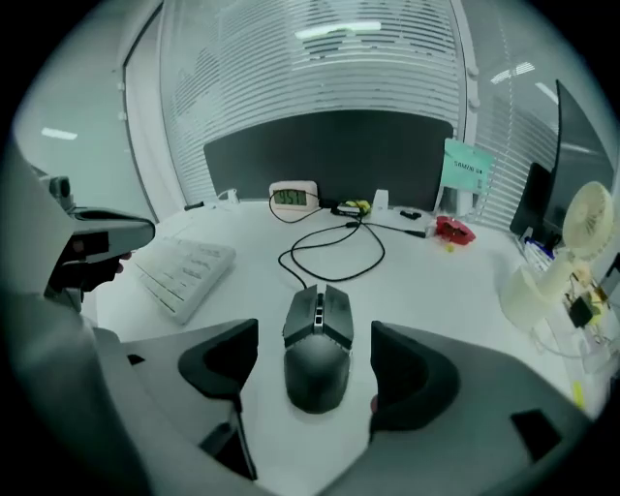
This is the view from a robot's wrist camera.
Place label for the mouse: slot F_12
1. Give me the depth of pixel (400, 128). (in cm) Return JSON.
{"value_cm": 26.0}
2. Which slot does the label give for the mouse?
Slot F_12
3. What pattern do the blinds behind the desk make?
They make a pattern of thin horizontal stripes.
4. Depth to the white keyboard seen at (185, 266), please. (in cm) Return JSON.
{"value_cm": 21.9}
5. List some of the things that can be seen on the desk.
Computer mouse, keyboard, digital clock, cable, small fan
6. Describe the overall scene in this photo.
A wide, round fisheye view shows a white desk with a wired object held in the middle foreground between two dark-tipped gripper jaws. Various small items sit around the desk, including a digital display, a small fan and a keyboard. Behind the desk are a dark panel and windows or glass with blinds.
